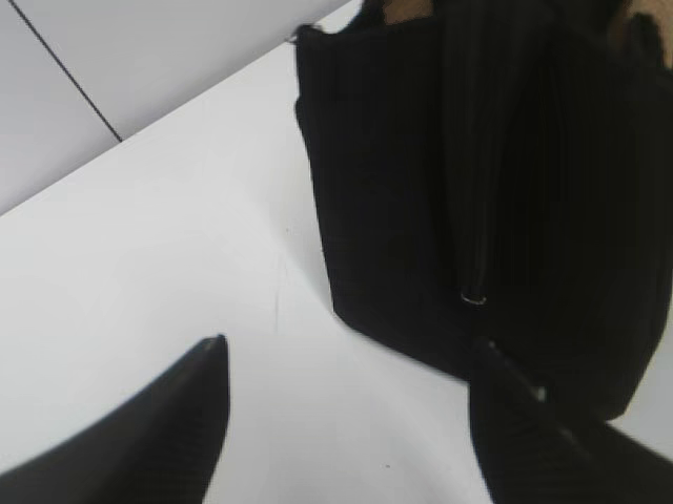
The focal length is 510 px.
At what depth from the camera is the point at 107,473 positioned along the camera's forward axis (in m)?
0.068

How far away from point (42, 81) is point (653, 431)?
463 millimetres

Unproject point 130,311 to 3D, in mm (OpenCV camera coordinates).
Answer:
(-136, 49, 339)

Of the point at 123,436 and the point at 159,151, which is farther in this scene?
the point at 159,151

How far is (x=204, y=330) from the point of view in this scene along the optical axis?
31.7cm

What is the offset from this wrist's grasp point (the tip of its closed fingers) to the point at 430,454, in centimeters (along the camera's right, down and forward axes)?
(4.1, 7.2, 12.8)

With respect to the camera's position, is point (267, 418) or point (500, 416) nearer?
point (500, 416)

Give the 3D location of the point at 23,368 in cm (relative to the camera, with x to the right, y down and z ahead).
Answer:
(-20.2, 8.4, 33.3)

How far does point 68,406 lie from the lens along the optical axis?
31.0cm

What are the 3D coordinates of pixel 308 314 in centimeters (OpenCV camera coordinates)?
(-1.9, 4.7, 31.1)

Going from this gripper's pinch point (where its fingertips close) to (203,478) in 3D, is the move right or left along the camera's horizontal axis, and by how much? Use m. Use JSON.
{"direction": "left", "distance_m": 0.029}

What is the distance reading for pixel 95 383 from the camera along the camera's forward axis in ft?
1.032

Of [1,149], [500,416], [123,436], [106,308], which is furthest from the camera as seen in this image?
[1,149]

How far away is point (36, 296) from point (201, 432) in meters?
0.324

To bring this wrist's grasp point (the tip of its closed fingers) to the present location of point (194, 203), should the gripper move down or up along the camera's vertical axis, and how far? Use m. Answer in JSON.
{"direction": "up", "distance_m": 0.057}

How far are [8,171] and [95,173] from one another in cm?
7.3

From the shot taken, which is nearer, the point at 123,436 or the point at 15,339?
the point at 123,436

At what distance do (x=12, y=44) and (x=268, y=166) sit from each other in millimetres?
208

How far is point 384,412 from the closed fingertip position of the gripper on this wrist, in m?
0.156

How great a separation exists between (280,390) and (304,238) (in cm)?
10.3

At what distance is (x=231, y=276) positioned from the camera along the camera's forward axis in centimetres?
33.5

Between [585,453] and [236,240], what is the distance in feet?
0.980

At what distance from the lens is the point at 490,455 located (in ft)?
0.341

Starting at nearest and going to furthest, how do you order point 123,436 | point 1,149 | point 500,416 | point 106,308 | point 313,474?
point 123,436
point 500,416
point 313,474
point 106,308
point 1,149

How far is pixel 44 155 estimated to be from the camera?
44.3 cm

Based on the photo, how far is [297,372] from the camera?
0.288 metres

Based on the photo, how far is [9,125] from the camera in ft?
1.358
